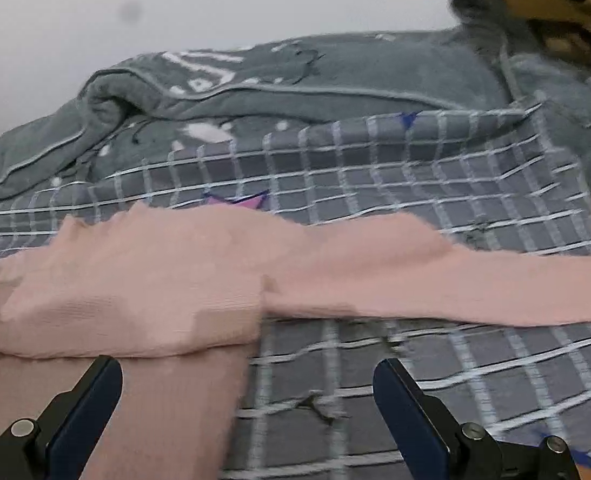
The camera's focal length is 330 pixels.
The grid blanket at (350, 414) and the grey quilt at (296, 79) differ in depth, and the closer of them is the grid blanket.
The front-to-back separation from the spot at pixel (517, 207) back to the spot at pixel (272, 51) is 21.3 cm.
Between the spot at pixel (405, 216) and the spot at pixel (420, 50), the one more in the foreground is the spot at pixel (405, 216).
The spot at pixel (113, 270) is at a depth of 29.1 cm.
